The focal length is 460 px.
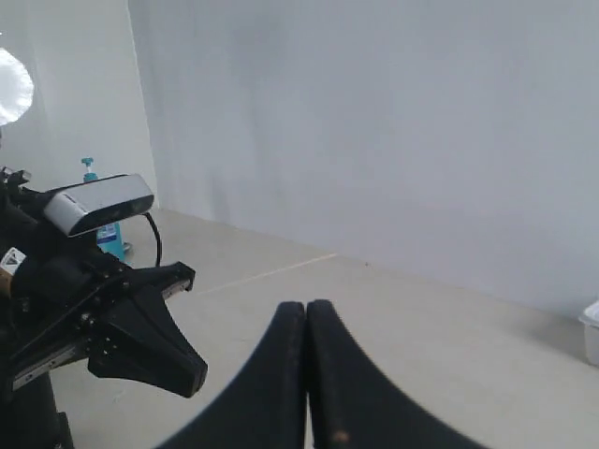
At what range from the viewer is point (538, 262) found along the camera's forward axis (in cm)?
79.6

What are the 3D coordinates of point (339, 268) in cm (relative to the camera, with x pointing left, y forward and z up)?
(-10.1, 113.0, -15.3)

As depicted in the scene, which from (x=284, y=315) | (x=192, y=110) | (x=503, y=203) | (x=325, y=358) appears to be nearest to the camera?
(x=325, y=358)

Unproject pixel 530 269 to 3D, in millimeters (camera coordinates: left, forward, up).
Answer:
(-405, 812, -111)

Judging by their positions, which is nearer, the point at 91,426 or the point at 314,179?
the point at 91,426

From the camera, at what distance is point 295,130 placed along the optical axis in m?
1.281

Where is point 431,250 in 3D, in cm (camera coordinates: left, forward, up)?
(-28.4, 98.3, -9.3)

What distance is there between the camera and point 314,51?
1.146 metres

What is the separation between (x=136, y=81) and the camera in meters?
2.054

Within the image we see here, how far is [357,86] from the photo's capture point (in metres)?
1.056

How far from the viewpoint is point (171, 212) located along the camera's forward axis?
7.033ft

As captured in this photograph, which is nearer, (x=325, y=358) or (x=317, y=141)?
(x=325, y=358)

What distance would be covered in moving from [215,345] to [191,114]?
1264 millimetres

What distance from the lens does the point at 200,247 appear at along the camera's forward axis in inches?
56.69

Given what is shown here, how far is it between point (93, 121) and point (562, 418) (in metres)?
1.989

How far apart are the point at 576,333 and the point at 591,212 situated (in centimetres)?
18.6

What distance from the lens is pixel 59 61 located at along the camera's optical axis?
1.898 metres

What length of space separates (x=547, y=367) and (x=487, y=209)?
315 mm

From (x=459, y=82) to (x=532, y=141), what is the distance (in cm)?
17.2

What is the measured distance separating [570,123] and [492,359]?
373 mm

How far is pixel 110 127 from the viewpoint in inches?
80.34

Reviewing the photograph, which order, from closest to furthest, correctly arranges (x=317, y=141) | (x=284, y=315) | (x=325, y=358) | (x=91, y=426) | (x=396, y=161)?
(x=325, y=358) < (x=284, y=315) < (x=91, y=426) < (x=396, y=161) < (x=317, y=141)

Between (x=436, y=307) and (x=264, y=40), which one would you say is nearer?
(x=436, y=307)
